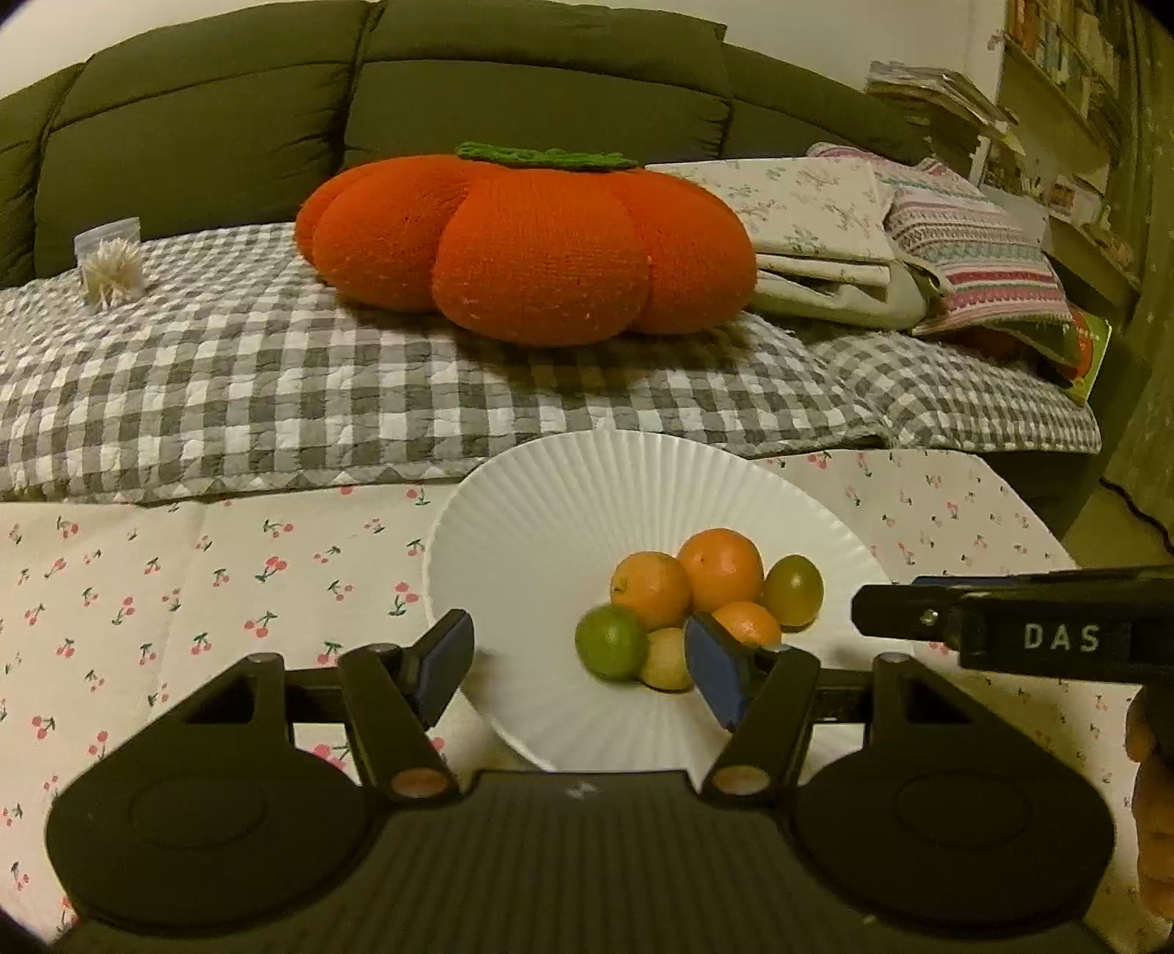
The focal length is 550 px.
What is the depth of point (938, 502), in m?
0.362
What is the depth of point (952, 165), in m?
0.871
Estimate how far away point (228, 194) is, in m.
0.575
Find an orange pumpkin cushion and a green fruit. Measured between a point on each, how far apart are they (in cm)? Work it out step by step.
Orange pumpkin cushion: at (527, 256), depth: about 28.2 cm
Green fruit: at (609, 637), depth: about 19.6 cm
Difference across the image: about 18.8 cm
Depth difference = 28.2 - 19.6 = 8.6 cm
Straight-line distance = sqrt(difference across the image^2 + depth difference^2) = sqrt(18.8^2 + 8.6^2) = 20.7 cm
